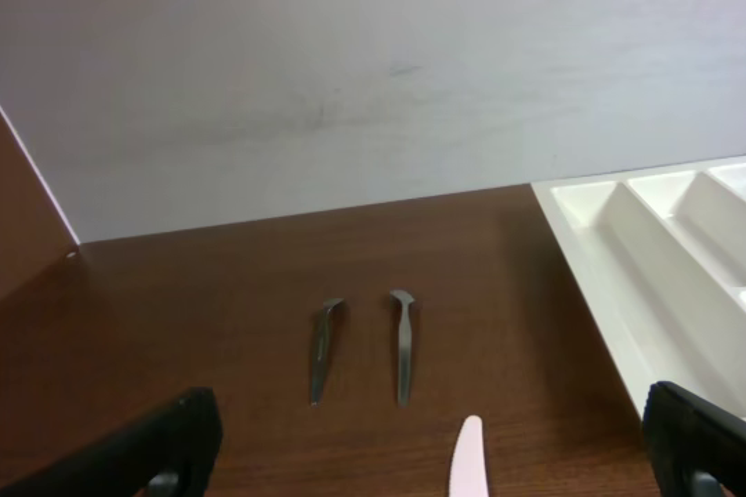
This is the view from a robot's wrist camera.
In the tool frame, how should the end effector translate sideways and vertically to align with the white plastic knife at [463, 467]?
17 millimetres right, 161 millimetres down.
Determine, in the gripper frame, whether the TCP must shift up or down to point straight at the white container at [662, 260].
Down.
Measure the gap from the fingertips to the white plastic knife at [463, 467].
196 millimetres.
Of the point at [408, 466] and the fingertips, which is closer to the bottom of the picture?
The point at [408, 466].
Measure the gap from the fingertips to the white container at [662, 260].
342 millimetres.
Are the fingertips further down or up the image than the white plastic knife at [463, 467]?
Up.
